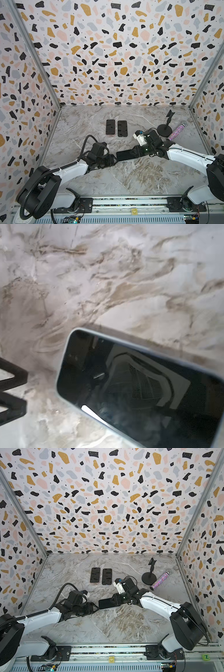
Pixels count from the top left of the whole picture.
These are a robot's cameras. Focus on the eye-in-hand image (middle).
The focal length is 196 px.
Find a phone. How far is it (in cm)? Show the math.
Location: (142, 399)
Edge pixels: (60, 365), (218, 431)
Apparent span = sqrt((218 - 60)^2 + (431 - 365)^2) = 171 px
Real span: about 14.5 cm
Depth = focal length * real span / apparent span = 196 * 14.5 / 171 = 16.6 cm
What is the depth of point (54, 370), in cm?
22.7
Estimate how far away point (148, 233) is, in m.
0.186
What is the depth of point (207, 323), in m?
0.155
